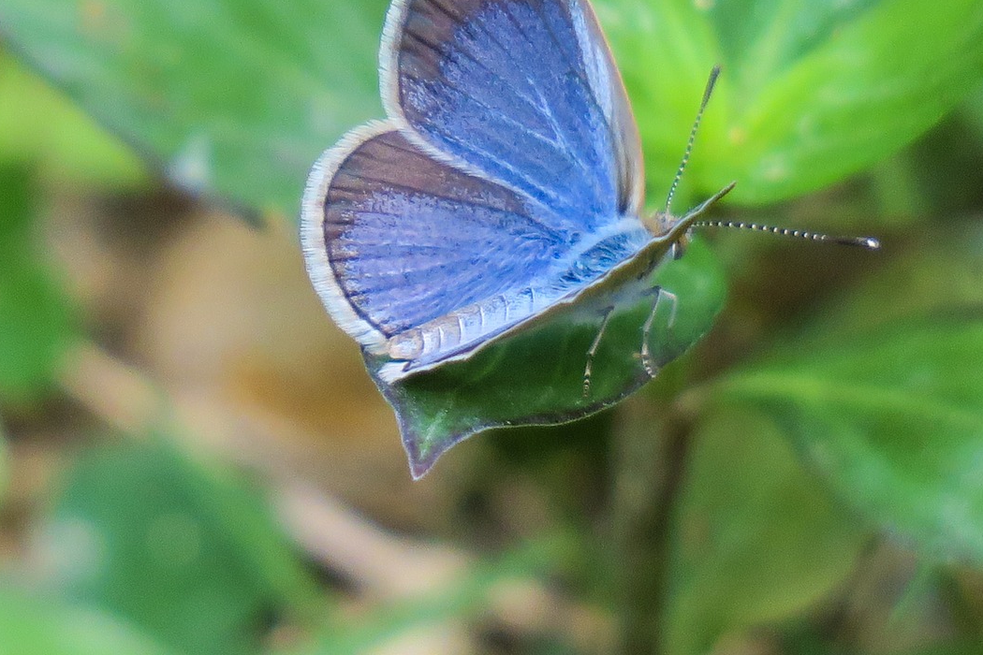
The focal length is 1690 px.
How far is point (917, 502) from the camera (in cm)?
5.8
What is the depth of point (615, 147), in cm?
5.9
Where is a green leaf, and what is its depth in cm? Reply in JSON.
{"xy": [552, 367], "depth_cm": 5.4}
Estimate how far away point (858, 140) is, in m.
0.055
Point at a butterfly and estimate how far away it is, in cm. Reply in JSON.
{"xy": [488, 161], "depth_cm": 6.0}
